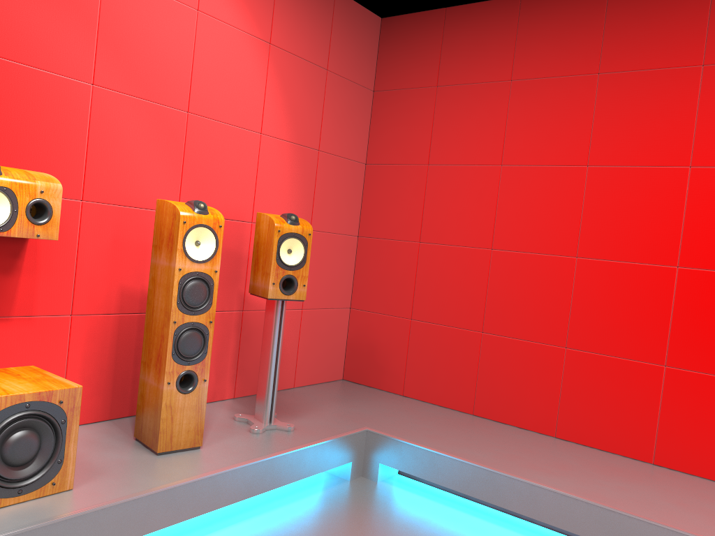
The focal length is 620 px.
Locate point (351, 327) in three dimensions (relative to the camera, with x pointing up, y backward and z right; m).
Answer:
(-0.41, -4.28, -0.04)

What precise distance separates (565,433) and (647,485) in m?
0.62

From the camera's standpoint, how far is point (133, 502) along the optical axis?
2.11m

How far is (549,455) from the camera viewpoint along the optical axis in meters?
3.08

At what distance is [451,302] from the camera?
3.83 meters

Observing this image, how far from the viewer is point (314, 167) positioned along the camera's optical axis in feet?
12.6

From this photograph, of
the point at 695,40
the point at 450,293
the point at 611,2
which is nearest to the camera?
the point at 695,40

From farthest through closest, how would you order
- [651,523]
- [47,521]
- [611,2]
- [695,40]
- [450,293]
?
[450,293] → [611,2] → [695,40] → [651,523] → [47,521]

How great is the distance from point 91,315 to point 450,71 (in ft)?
8.36

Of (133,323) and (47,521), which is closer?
(47,521)

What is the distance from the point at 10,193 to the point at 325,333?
2263 mm

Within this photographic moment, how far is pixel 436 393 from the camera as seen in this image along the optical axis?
387cm

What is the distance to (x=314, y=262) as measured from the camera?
3.94m

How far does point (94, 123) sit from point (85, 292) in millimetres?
741

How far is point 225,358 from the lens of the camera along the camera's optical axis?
342 cm

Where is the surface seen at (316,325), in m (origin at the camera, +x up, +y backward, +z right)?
(-0.37, -4.02, -0.27)

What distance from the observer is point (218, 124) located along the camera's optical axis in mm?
3216

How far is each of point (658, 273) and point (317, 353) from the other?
208 cm

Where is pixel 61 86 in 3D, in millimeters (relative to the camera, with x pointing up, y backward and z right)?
(749, -2549, -1220)

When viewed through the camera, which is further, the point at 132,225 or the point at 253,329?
the point at 253,329

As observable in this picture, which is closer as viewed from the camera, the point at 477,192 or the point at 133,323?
the point at 133,323

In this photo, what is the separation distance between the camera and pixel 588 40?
338 centimetres

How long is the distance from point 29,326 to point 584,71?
3.03 meters
